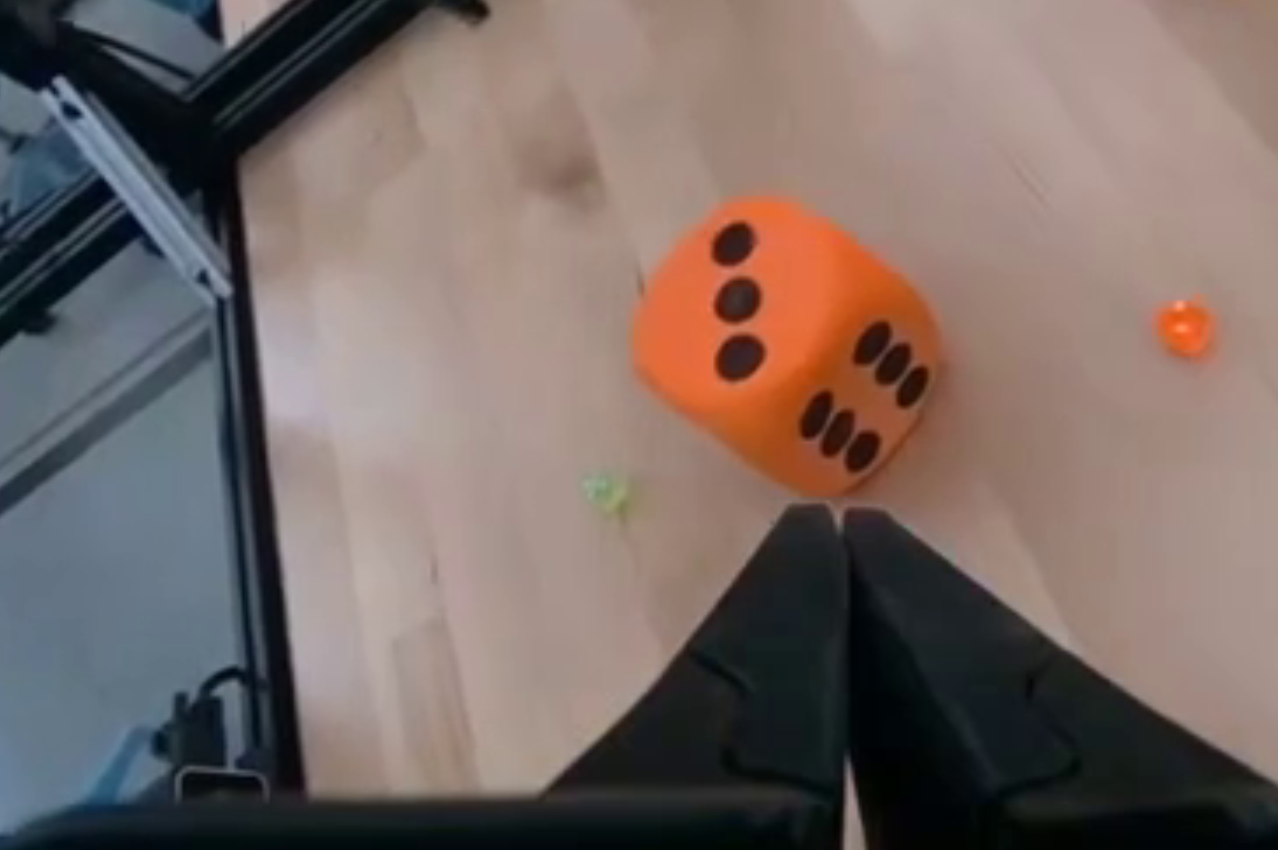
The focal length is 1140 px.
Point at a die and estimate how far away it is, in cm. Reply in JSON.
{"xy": [789, 334], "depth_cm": 35.6}
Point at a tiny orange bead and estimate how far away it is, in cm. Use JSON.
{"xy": [1185, 320], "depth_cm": 37.5}
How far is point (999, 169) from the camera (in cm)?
44.2
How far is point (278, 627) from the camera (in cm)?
54.0
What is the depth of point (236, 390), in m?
0.62
